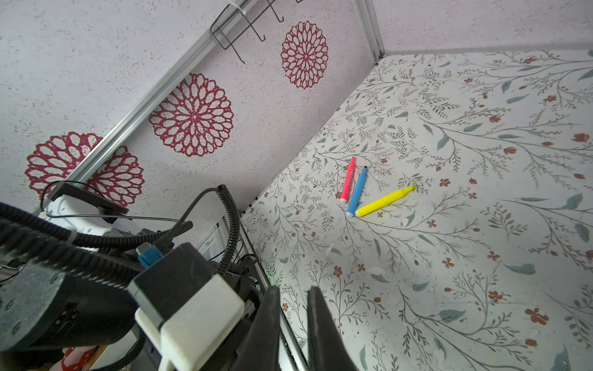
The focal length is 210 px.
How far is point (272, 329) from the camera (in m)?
0.068
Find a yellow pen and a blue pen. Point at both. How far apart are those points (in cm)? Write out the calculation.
Yellow pen: pixel (381, 202), depth ≈ 41.1 cm
Blue pen: pixel (355, 198), depth ≈ 45.1 cm
Gap in the image plane ≈ 4.1 cm
Depth gap = 45.1 − 41.1 = 4.0 cm
Straight-line distance = √(gap in the image plane² + depth gap²) = √(4.1² + 4.0²) = 5.7 cm
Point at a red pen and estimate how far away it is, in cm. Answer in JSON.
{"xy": [351, 166], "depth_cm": 50.7}
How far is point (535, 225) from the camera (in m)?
0.282
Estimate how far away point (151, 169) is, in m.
0.561
